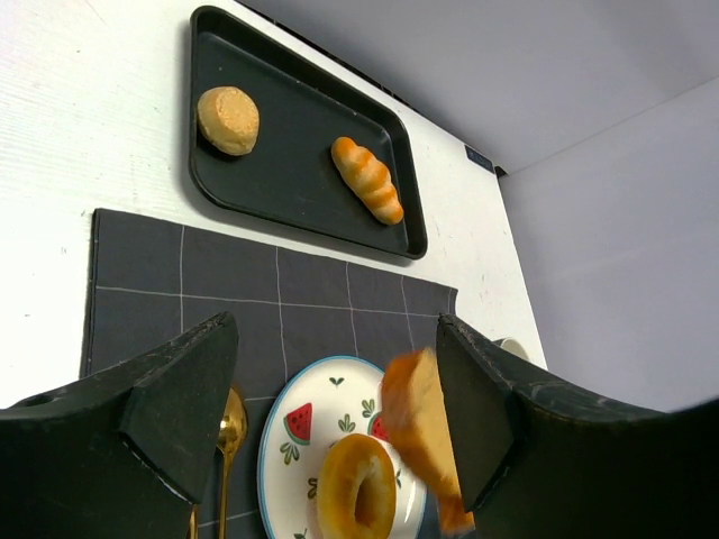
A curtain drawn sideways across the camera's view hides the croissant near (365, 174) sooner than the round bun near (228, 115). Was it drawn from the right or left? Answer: right
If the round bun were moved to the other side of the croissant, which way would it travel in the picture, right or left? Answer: right
